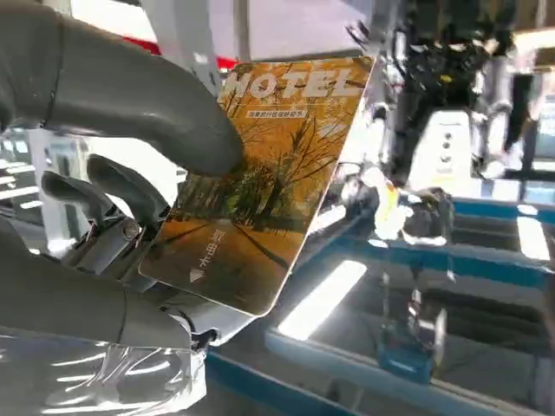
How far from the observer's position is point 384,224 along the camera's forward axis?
1931mm

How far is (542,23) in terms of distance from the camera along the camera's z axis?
1.898 m

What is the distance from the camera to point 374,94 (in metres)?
1.716

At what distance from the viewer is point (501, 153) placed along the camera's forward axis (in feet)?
6.041
